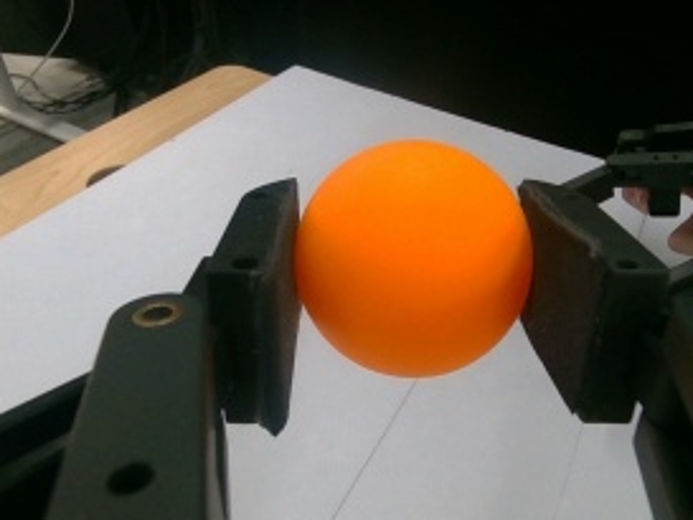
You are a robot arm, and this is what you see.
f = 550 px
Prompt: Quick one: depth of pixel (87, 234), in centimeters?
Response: Looks like 39.6 cm.

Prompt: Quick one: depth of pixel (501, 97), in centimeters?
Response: Looks like 121.4 cm.

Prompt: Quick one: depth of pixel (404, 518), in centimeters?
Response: Looks like 25.4 cm.

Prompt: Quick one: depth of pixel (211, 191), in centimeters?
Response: Looks like 44.3 cm.

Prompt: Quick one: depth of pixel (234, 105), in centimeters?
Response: Looks like 55.6 cm.

